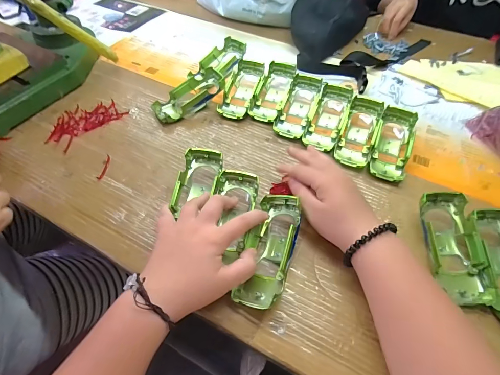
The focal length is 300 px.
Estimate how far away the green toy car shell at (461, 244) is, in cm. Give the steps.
Opposite edges: (436, 192), (473, 306)
Actual size: about 14.5 cm
Size in the image = sqrt((473 - 436)^2 + (306 - 192)^2) = 120 px
Depth = focal length * actual size / size in the image = 300 * 14.5 / 120 = 36.2 cm
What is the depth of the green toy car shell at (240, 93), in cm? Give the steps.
Opposite edges: (253, 61), (228, 119)
Actual size: about 11.4 cm
Size in the image = sqrt((253 - 228)^2 + (119 - 61)^2) = 63 px
Depth = focal length * actual size / size in the image = 300 * 11.4 / 63 = 54.3 cm
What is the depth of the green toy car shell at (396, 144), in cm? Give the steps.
Opposite edges: (403, 109), (383, 180)
Actual size: about 11.4 cm
Size in the image = sqrt((403 - 383)^2 + (180 - 109)^2) = 74 px
Depth = focal length * actual size / size in the image = 300 * 11.4 / 74 = 46.2 cm
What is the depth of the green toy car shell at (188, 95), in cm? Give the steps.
Opposite edges: (158, 120), (220, 74)
Actual size: about 13.4 cm
Size in the image = sqrt((220 - 158)^2 + (120 - 74)^2) = 77 px
Depth = focal length * actual size / size in the image = 300 * 13.4 / 77 = 52.2 cm
